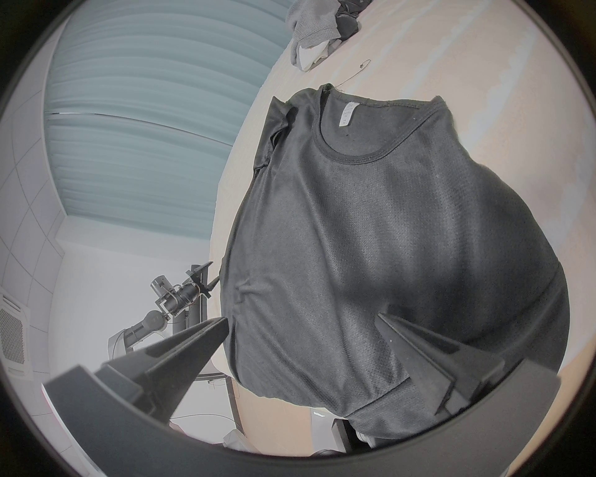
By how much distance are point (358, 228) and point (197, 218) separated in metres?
2.450

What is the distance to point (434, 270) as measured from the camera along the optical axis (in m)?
0.073

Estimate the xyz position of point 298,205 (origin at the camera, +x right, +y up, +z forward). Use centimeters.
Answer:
(0.1, 4.1, 19.4)

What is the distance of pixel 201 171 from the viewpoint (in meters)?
1.508

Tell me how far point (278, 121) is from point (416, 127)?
0.807 ft

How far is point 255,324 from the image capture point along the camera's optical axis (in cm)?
24.6

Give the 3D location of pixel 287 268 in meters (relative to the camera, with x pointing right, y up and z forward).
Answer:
(-0.013, -0.035, 0.196)

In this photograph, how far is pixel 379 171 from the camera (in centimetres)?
11.2

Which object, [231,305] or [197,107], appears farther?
[197,107]

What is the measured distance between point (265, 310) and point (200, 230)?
8.285ft

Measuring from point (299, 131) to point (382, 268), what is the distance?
0.225 metres

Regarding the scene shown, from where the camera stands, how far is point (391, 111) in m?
0.102

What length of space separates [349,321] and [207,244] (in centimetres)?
276.7

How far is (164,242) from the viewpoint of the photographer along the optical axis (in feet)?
6.609

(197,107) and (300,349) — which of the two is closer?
(300,349)

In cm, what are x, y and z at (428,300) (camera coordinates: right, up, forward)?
(7.4, -3.5, 7.2)

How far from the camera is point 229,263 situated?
0.426 meters

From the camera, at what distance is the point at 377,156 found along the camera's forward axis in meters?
0.113

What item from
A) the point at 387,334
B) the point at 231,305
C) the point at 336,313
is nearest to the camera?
the point at 387,334

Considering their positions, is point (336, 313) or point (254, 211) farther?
point (254, 211)

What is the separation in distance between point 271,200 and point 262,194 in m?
0.040

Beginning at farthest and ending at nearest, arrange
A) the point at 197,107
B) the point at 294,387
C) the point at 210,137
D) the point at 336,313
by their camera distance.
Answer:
the point at 210,137 → the point at 197,107 → the point at 294,387 → the point at 336,313

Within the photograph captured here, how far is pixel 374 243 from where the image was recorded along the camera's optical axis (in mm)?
109
